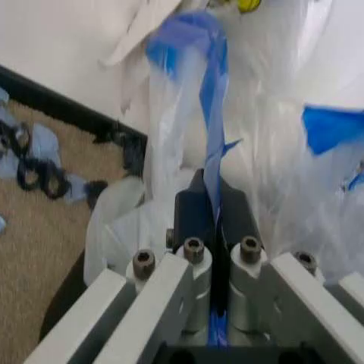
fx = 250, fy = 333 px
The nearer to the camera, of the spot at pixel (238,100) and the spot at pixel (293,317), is the spot at pixel (293,317).
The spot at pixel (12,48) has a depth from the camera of 41.2 cm.
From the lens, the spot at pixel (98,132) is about 55.1 cm away.
